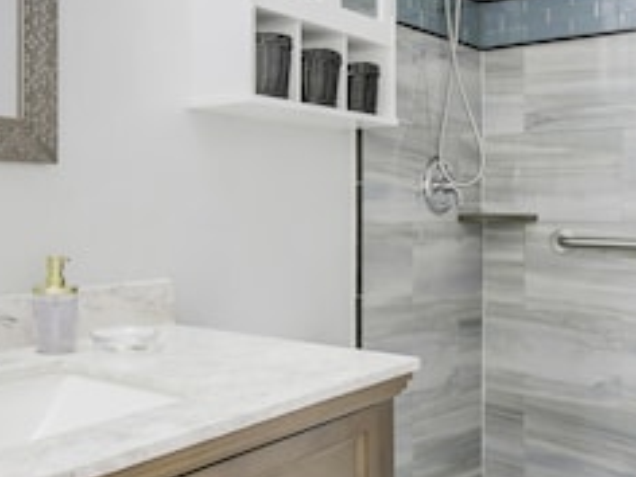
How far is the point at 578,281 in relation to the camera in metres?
2.94

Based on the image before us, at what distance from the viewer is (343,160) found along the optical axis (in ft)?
7.51

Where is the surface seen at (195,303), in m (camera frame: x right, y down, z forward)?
(-0.26, 0.14, 1.81)

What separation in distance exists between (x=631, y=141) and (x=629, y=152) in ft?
0.11

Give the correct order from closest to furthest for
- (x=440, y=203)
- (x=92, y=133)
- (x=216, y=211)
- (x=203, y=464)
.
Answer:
1. (x=203, y=464)
2. (x=92, y=133)
3. (x=216, y=211)
4. (x=440, y=203)

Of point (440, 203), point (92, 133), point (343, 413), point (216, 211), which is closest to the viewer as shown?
point (343, 413)

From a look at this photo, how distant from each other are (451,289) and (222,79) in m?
1.40

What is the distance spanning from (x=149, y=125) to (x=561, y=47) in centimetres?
172

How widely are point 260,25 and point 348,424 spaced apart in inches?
35.0

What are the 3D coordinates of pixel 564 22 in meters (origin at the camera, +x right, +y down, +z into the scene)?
(0.78, -0.71, 2.91)

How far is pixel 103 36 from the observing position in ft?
5.17

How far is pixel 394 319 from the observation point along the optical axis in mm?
2565

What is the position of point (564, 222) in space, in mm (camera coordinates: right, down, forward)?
(782, -59, 2947)

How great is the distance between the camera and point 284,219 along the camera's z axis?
208 centimetres

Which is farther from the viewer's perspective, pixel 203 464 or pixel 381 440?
pixel 381 440

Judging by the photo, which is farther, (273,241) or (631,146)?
(631,146)

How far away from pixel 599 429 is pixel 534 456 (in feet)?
0.76

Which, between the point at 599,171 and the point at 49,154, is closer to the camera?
the point at 49,154

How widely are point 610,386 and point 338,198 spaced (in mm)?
1193

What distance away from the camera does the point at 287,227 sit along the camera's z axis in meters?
2.09

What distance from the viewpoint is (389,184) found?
2513 millimetres

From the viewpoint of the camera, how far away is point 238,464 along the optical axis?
3.50 feet

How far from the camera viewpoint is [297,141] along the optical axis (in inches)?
83.1
